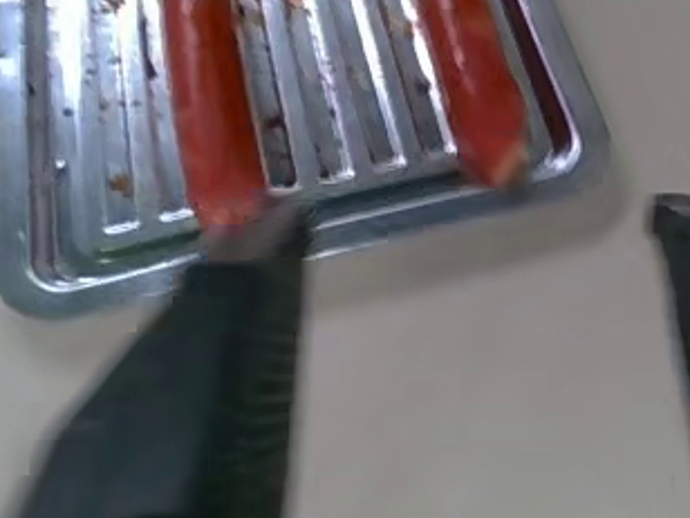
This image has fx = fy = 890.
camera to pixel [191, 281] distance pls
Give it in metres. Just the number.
0.080
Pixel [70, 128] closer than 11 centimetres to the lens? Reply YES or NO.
NO
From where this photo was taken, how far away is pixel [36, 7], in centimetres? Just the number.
25.3
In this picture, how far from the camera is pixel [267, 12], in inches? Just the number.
9.8
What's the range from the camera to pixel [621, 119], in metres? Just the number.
0.233
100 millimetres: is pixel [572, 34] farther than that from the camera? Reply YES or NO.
YES
